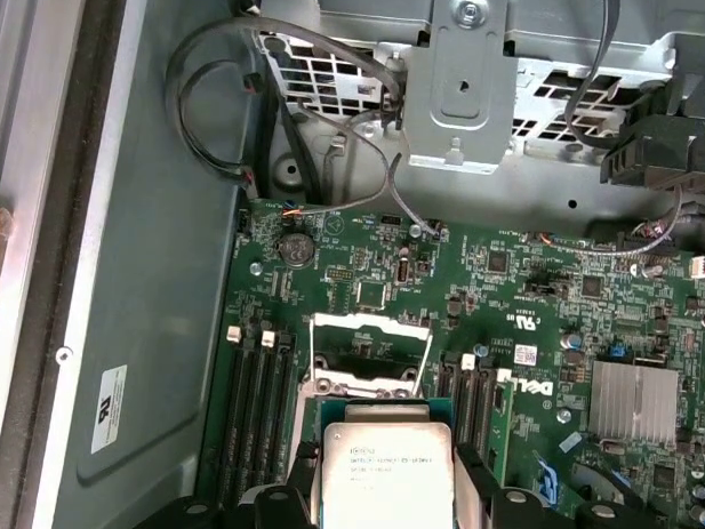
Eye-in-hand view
| measured depth of the spot at pixel (x=186, y=179) | 8 inches. |
| farther item, the spot at pixel (x=209, y=201) vs the spot at pixel (x=480, y=210) | The spot at pixel (x=480, y=210). |
| the spot at pixel (x=209, y=201) distance from the spot at pixel (x=130, y=273) | 3 inches. |
